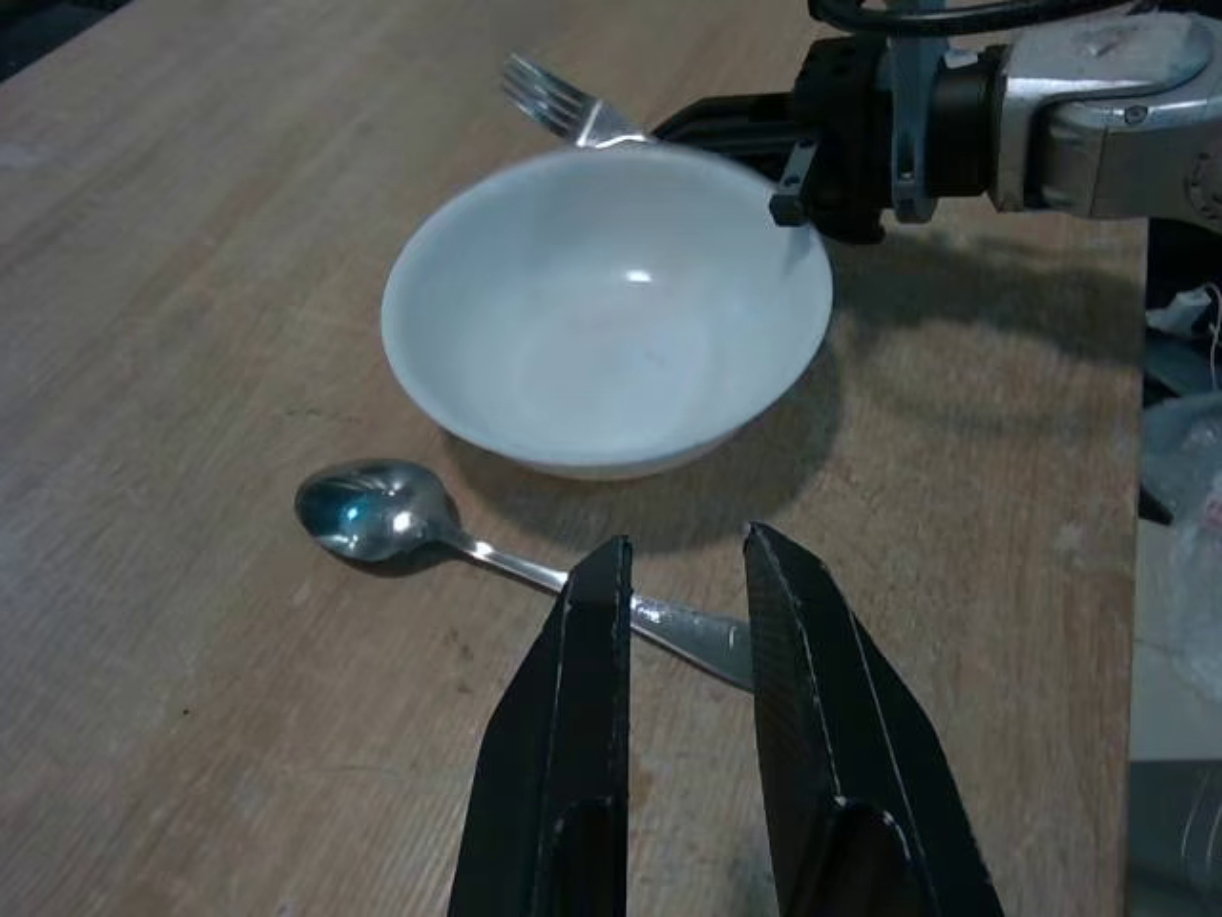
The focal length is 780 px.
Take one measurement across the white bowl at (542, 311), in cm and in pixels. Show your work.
True size ~ 15.3 cm
Edges: (382, 311), (829, 311)
Size in the image = 829 - 382 = 447 px
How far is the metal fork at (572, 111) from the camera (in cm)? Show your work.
True size ~ 2.3 cm
Edges: (560, 135), (583, 91)
Size in the image = sqrt((583 - 560)**2 + (135 - 91)**2) = 50 px
Depth = focal length * true size / size in the image = 780 * 2.3 / 50 = 35.9 cm
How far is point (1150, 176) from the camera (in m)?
0.253
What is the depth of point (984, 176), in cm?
28.1
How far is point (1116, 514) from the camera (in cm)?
25.9
